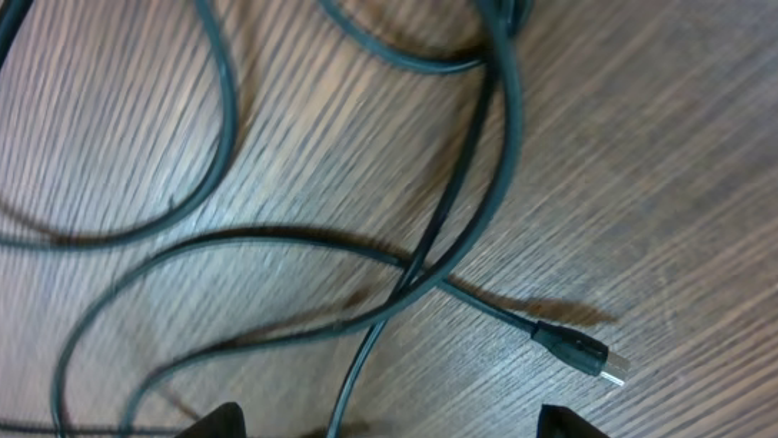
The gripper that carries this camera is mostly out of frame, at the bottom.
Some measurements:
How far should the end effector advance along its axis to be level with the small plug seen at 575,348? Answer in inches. Still 1.5 inches.
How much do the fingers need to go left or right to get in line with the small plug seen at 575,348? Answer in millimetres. Maybe 51 millimetres to the right.
